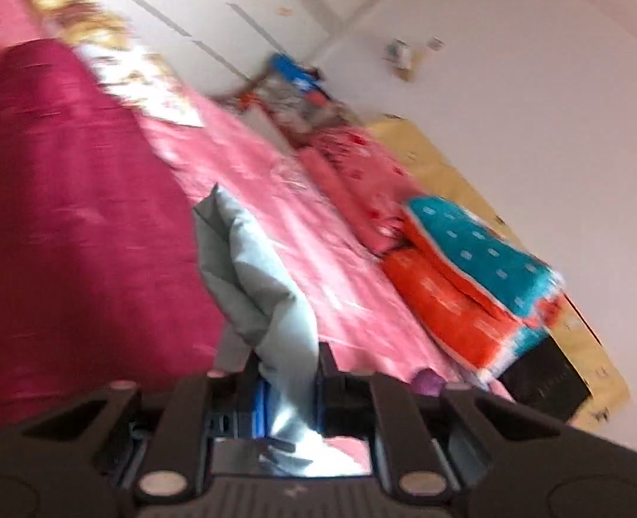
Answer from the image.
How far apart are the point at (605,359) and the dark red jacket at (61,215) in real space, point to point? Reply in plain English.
Straight-line distance, the point at (605,359) to the dark red jacket at (61,215): 2.05 metres.

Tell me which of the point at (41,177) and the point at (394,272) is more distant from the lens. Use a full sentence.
Out of the point at (41,177) and the point at (394,272), the one further from the camera is the point at (394,272).

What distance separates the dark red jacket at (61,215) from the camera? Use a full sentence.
Seen from the camera, the dark red jacket at (61,215) lies at a depth of 0.30 metres.

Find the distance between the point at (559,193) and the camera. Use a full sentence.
The camera is separated from the point at (559,193) by 1.92 metres.

